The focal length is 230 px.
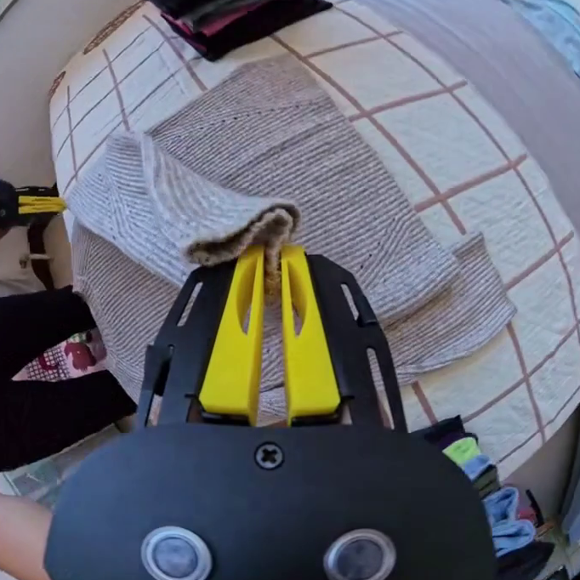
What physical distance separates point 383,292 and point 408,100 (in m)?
0.27

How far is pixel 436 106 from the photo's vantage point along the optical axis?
0.23 meters

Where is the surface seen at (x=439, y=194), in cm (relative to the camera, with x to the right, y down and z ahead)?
(16.9, -10.4, 22.0)

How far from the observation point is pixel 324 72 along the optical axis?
24.9cm

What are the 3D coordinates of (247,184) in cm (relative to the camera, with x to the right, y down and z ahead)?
(-5.0, -12.3, 25.5)

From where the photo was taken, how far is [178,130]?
0.881 ft

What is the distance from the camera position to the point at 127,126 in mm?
298

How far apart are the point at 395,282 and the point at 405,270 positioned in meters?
0.02

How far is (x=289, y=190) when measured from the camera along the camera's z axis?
23.9cm

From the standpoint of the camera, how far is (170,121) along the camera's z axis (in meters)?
0.27

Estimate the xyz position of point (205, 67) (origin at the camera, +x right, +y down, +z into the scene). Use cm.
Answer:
(-13.7, -36.5, 26.3)

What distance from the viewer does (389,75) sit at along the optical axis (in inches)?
9.20

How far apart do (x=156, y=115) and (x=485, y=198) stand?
510 mm

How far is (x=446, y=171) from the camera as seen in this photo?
22.9cm

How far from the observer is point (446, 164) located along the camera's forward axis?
0.23 meters

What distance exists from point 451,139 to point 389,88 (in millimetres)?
112

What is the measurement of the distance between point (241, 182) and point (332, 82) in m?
0.20
